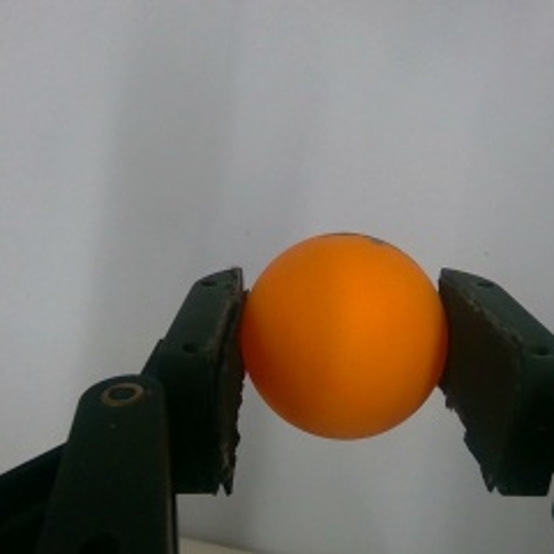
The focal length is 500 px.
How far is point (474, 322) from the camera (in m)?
0.077
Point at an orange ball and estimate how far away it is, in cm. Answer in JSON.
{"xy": [342, 328], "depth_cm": 7.7}
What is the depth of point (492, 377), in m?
0.070
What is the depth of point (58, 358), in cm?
29.5
